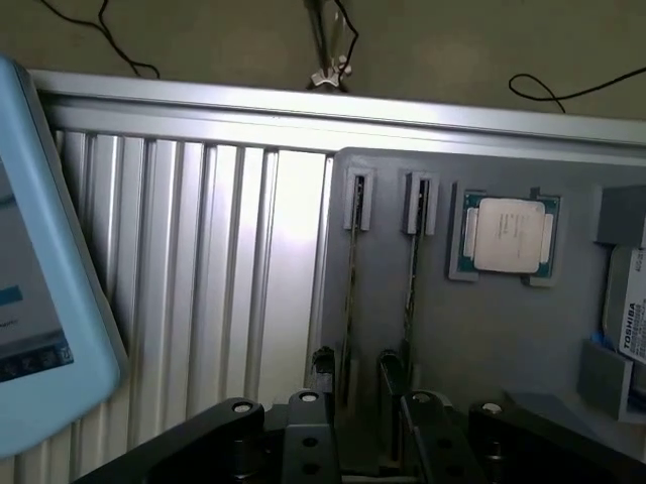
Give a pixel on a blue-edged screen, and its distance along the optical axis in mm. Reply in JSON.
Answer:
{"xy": [40, 301], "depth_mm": 228}

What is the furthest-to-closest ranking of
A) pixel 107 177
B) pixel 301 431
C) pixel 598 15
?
1. pixel 598 15
2. pixel 107 177
3. pixel 301 431

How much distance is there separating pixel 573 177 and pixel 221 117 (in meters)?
0.220

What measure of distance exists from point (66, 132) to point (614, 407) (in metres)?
0.366

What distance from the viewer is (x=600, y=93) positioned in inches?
43.47

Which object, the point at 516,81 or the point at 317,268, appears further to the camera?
the point at 516,81

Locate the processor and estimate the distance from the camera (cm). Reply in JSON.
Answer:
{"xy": [508, 235], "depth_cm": 22.6}

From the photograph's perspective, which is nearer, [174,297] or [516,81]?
[174,297]

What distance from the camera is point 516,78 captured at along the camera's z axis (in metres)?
1.101

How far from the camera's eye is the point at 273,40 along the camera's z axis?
1119mm

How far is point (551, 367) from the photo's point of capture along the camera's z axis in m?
0.242

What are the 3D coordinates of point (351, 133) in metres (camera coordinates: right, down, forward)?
(0.019, -0.071, 0.249)

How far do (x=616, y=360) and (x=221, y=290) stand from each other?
233mm

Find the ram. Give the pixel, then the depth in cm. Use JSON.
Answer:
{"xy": [350, 292], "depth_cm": 24.1}

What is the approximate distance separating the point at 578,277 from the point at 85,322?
29.2 cm

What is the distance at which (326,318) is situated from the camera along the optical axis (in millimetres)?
247

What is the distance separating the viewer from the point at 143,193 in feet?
0.857

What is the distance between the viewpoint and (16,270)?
0.227 m

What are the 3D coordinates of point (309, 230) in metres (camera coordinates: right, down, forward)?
(-0.008, -0.010, 0.257)

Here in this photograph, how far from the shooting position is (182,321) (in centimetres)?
26.5
